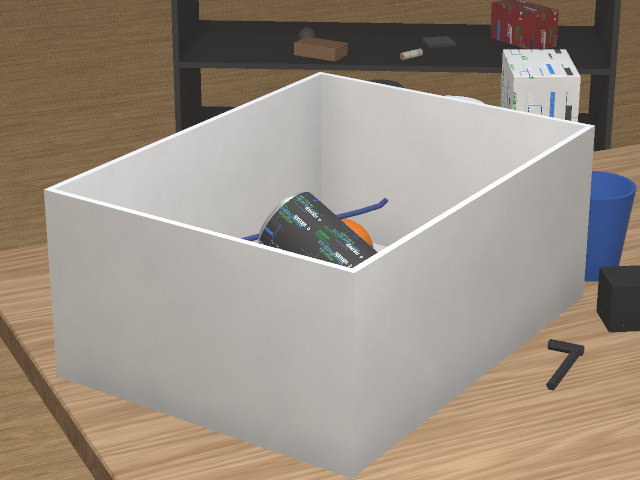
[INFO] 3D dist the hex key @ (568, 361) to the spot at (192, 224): 0.36 metres
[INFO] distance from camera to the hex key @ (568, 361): 1.40 metres
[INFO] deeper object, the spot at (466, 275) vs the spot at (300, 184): the spot at (300, 184)
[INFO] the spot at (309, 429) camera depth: 1.25 metres
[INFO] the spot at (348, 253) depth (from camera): 1.40 metres
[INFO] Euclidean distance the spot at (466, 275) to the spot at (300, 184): 0.35 metres
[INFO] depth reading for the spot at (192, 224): 1.50 metres
